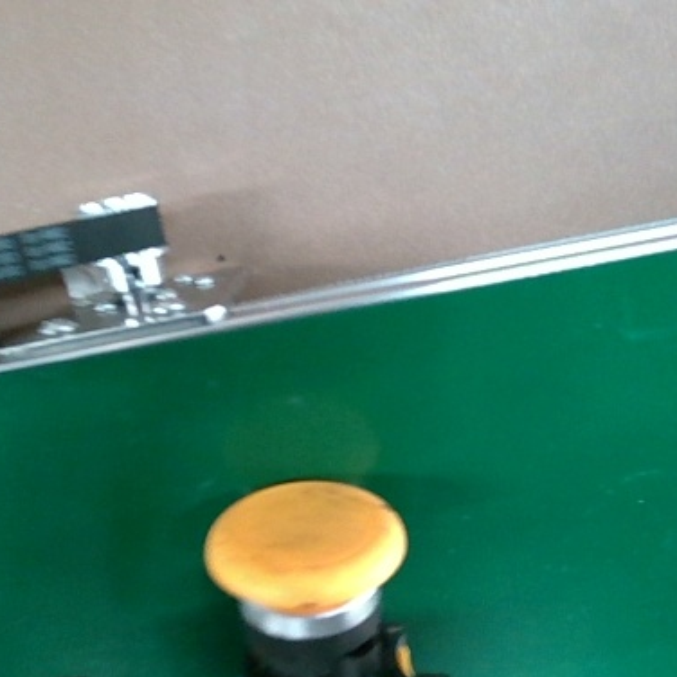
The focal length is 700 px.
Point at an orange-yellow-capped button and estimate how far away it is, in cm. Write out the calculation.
Pixel: (303, 548)
Opposite edges: (206, 548), (406, 548)
Apparent size = 406 - 206 = 200 px
True size ≈ 4.1 cm
Distance = focal length × true size / apparent size = 700 × 4.1 / 200 = 14.3 cm
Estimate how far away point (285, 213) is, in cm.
19.9
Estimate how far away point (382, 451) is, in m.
0.150
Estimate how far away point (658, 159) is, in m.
0.197
